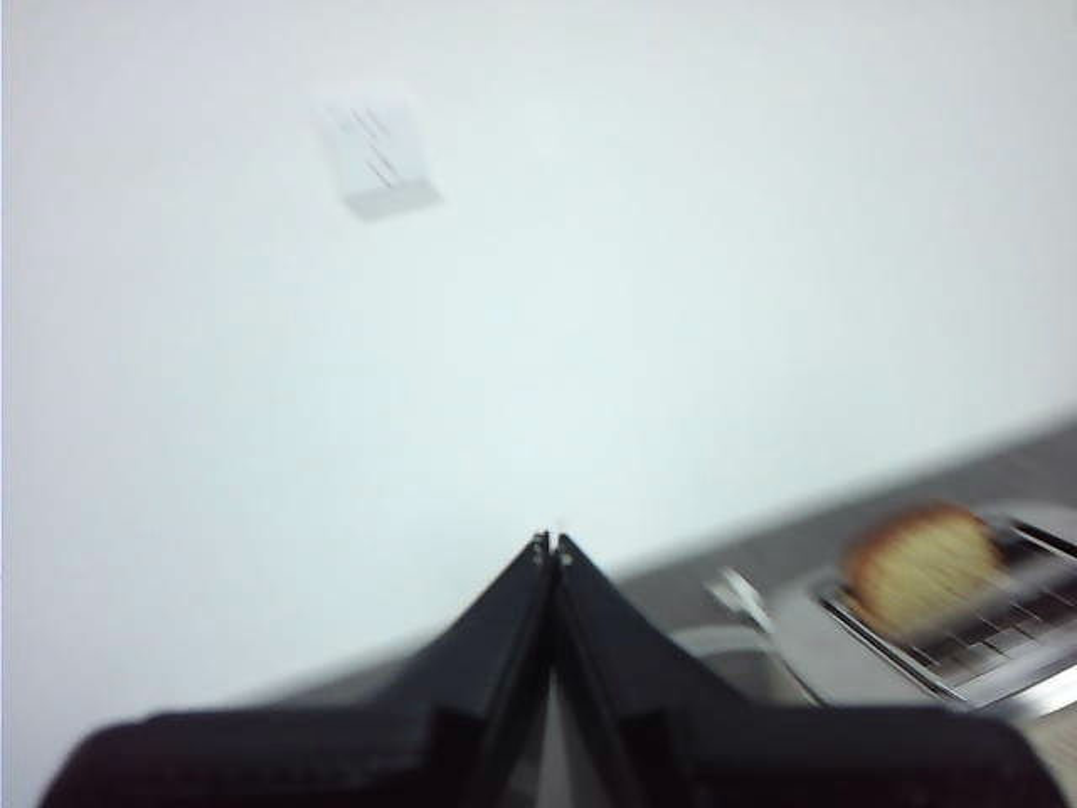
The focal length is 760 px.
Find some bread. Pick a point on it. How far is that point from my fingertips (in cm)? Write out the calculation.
Where the fingertips would meet: pixel (550, 558), depth ≈ 13.3 cm
Bread: pixel (917, 568), depth ≈ 48.0 cm
Forward = object depth - fingertip depth = 48.0 - 13.3 = 34.7 cm
Right of the fingertips ≈ 22.9 cm
Down from the fingertips ≈ 7.5 cm
Straight-line distance = √(forward² + right² + down²) = √(34.7² + 22.9² + 7.5²) = 42.2 cm
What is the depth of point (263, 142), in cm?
72.2
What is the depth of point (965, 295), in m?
0.959
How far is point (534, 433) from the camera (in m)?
0.862
